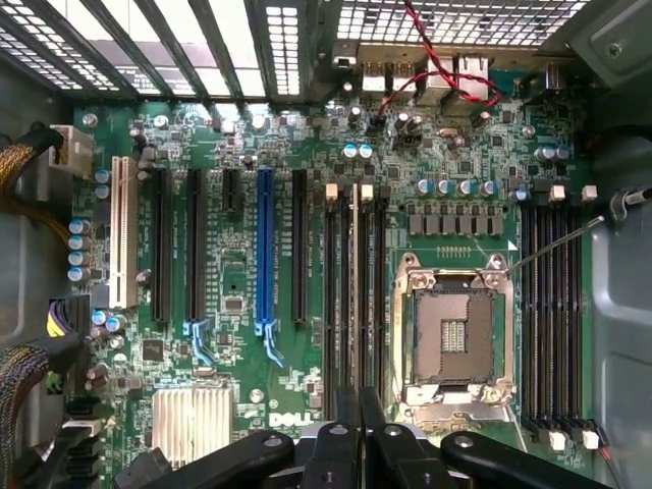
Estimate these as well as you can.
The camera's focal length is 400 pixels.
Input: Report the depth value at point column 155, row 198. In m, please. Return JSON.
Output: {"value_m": 0.233}
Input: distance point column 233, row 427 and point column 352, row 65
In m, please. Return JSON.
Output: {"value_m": 0.223}
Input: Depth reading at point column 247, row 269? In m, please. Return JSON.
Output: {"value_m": 0.244}
